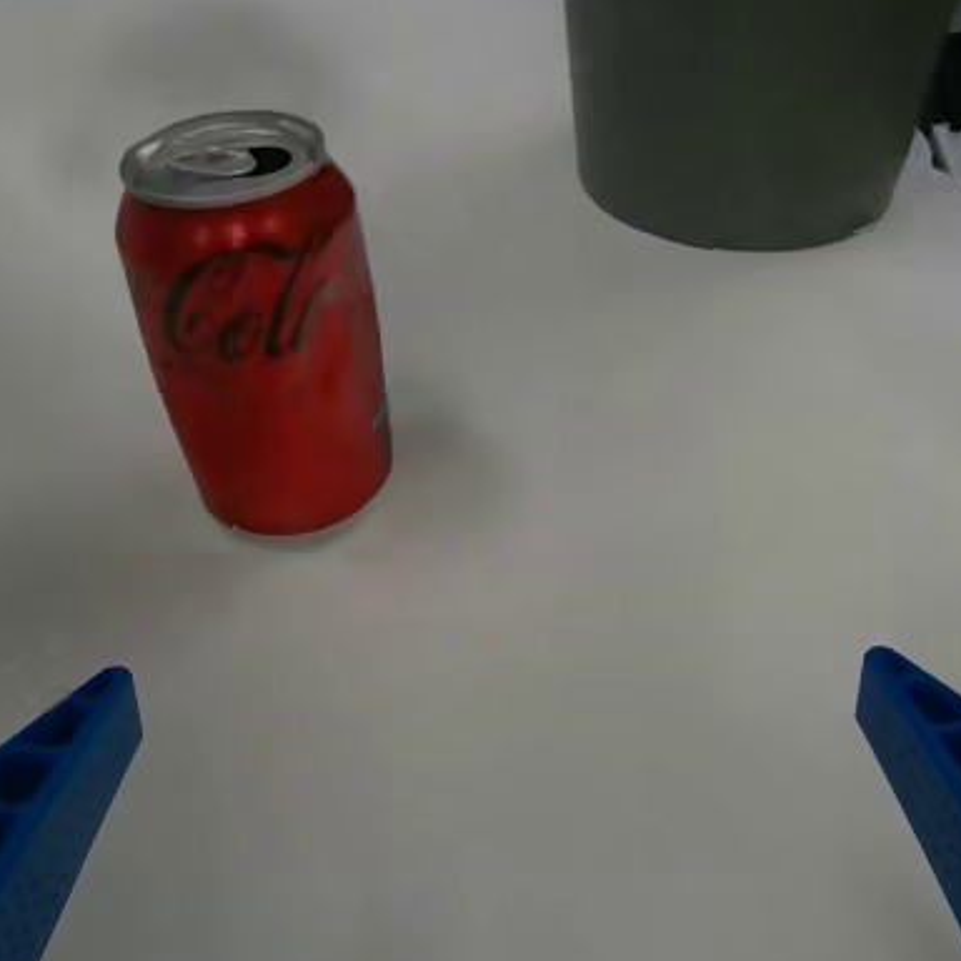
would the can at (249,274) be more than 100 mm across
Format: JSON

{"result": false}

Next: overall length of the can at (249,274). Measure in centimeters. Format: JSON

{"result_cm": 13.1}

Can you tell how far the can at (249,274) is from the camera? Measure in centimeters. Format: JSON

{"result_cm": 25.7}

